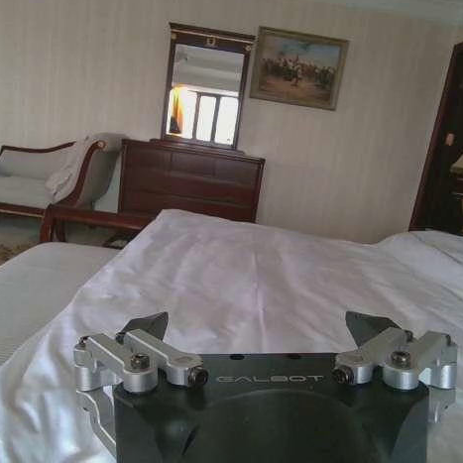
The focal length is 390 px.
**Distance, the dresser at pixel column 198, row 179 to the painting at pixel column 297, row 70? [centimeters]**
It comes to 137.4 cm.

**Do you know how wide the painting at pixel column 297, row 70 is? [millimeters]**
796 mm, roughly.

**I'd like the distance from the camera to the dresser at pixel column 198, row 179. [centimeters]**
It's 325.4 cm away.

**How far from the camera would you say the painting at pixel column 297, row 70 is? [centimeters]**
Around 353.1 cm.

